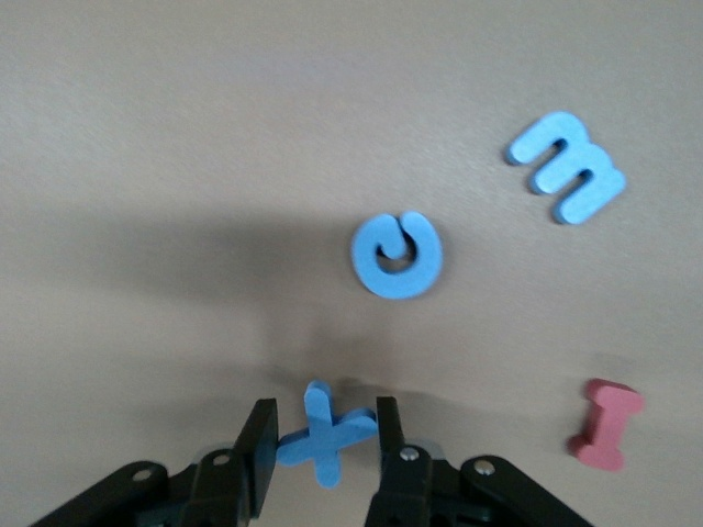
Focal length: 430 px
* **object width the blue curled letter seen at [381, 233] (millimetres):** 31
